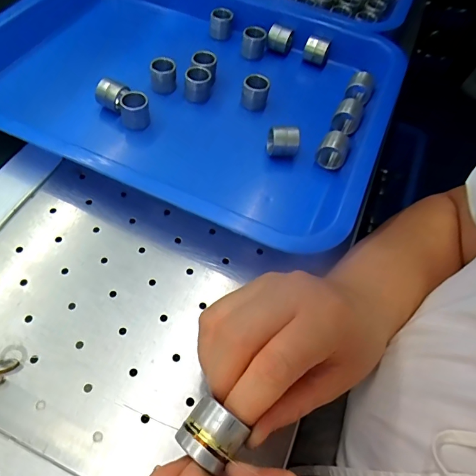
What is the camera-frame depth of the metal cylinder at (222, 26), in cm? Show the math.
Edges: (221, 7), (221, 41)
Physical size across the line of sight ≈ 3.9 cm
Size in the image = 41 − 7 = 34 px
Focal length ≈ 390 px
Depth = focal length × physical size ÷ size in the image = 390 × 3.9 ÷ 34 = 44.7 cm
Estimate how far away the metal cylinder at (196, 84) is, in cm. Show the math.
Edges: (198, 66), (198, 103)
Physical size across the line of sight ≈ 3.7 cm
Size in the image = 103 − 66 = 37 px
Depth = focal length × physical size ÷ size in the image = 390 × 3.7 ÷ 37 = 39.0 cm
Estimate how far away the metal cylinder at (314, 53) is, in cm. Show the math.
Edges: (319, 37), (312, 64)
Physical size across the line of sight ≈ 3.1 cm
Size in the image = √((319 − 312)² + (64 − 37)²) = 28 px
Depth = focal length × physical size ÷ size in the image = 390 × 3.1 ÷ 28 = 43.2 cm
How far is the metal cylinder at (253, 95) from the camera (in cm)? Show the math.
Edges: (255, 73), (255, 112)
Physical size across the line of sight ≈ 3.7 cm
Size in the image = 112 − 73 = 39 px
Depth = focal length × physical size ÷ size in the image = 390 × 3.7 ÷ 39 = 37.0 cm
